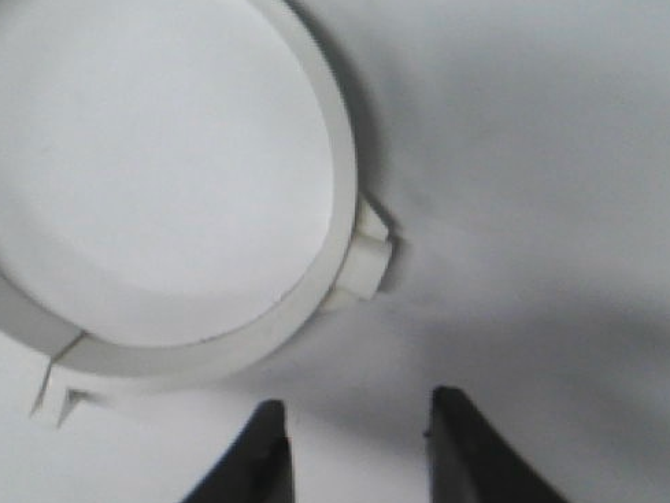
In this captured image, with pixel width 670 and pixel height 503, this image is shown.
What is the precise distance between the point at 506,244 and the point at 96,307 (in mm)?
119

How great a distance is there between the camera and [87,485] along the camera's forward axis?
217 mm

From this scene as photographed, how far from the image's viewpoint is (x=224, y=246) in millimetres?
195

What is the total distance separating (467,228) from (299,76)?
0.204 ft

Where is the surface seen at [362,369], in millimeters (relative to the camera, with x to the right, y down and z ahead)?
(8, 35, 199)

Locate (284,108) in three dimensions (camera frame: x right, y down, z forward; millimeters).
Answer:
(-14, -39, 186)

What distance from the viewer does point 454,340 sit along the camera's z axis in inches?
7.66

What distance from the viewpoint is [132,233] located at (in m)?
0.19

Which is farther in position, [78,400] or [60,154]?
[78,400]

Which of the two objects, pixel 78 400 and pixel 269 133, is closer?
pixel 269 133

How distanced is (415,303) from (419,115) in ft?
0.17

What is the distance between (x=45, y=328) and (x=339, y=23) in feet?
0.40

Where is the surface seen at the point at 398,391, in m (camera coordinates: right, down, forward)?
(0.019, 0.042, 0.200)

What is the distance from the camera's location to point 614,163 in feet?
0.59

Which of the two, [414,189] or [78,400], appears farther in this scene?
[78,400]

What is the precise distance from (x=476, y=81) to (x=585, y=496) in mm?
129

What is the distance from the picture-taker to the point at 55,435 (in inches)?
8.36

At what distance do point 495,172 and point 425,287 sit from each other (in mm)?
37

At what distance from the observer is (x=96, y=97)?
18.5 cm

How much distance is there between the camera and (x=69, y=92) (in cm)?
18.4

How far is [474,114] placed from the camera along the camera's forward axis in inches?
7.13
